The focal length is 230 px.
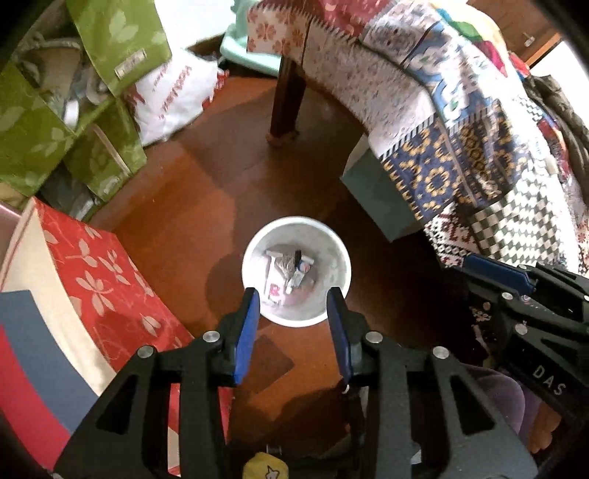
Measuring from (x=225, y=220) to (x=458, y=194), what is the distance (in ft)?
1.69

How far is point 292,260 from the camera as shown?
53.6cm

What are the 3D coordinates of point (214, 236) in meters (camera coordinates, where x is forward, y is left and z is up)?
(0.551, 0.207, 0.002)

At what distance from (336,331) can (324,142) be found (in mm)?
669

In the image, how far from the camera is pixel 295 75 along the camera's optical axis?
38.2 centimetres

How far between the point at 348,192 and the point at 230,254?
1.216ft

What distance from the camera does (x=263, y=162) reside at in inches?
24.15

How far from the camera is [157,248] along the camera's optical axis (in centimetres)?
51.6

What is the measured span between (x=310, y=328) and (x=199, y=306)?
286mm

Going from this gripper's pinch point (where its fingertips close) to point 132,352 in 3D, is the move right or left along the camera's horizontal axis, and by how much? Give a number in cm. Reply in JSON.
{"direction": "left", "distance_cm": 23.3}

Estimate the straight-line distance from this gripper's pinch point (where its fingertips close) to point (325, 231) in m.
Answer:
0.27

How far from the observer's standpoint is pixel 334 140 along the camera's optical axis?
2.199 feet

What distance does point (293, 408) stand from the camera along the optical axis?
0.49 meters

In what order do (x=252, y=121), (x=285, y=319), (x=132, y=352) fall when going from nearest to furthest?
(x=132, y=352) → (x=285, y=319) → (x=252, y=121)

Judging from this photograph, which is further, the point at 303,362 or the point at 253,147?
the point at 253,147

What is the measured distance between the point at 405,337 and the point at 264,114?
2.709 ft

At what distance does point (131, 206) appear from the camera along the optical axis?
51.9cm

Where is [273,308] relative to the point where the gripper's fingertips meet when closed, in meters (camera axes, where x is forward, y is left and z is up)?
(0.366, 0.050, -0.127)

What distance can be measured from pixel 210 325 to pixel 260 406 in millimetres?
268

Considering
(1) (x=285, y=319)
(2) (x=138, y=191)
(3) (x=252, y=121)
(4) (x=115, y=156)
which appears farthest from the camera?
(3) (x=252, y=121)

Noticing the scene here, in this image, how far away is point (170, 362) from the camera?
0.07 meters

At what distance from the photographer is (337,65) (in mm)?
264

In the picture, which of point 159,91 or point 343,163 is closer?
point 159,91

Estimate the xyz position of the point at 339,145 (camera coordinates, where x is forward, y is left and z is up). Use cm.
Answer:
(67.0, -14.1, 29.2)

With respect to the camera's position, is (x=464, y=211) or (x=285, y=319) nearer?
(x=464, y=211)

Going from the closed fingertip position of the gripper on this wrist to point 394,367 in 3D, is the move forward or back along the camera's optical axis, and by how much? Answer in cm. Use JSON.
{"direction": "back", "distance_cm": 7.2}

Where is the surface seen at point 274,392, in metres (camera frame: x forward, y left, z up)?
(0.497, 0.056, -0.413)
